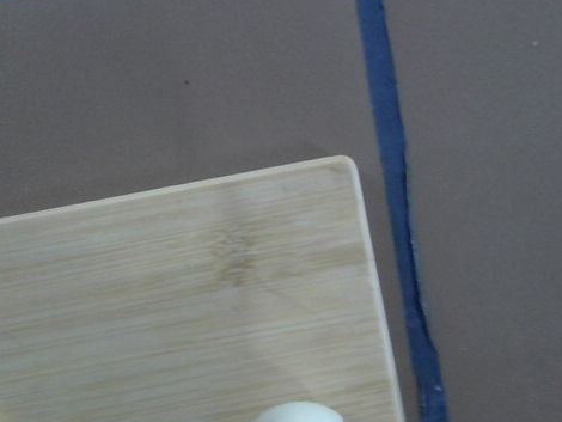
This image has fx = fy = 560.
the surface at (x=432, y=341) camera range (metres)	0.19
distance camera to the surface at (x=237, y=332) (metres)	0.18
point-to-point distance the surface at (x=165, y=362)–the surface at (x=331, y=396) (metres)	0.05
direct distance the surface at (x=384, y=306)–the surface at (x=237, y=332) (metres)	0.05
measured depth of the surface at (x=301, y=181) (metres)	0.18
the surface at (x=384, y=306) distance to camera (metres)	0.19
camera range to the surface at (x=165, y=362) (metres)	0.17
